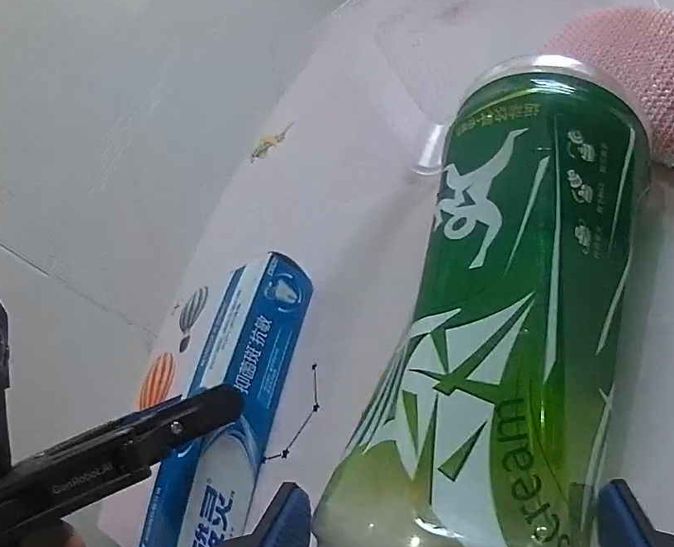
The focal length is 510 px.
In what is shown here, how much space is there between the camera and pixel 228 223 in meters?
0.570

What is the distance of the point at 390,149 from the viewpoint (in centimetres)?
41.7

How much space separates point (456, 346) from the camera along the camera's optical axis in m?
0.126

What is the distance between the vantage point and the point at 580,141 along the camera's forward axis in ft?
0.501

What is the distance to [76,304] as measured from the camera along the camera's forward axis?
1.488 ft

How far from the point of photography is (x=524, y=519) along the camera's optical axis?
9.8cm

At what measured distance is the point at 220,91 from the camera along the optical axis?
22.79 inches

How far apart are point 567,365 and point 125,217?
0.478m

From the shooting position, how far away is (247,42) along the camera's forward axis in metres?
0.608

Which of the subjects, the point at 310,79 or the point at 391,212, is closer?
the point at 391,212

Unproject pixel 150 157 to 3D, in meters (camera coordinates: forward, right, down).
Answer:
(0.518, -0.206, -0.130)

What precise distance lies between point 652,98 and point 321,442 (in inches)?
10.02

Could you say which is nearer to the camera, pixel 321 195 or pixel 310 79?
pixel 321 195

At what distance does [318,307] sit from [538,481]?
26.7cm

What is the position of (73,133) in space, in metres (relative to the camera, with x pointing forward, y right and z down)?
(0.464, -0.279, -0.154)

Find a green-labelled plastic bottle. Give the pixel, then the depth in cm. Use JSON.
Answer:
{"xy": [495, 352], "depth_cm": 12.0}

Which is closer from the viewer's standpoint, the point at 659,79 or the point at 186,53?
the point at 659,79

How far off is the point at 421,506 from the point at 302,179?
0.438 meters
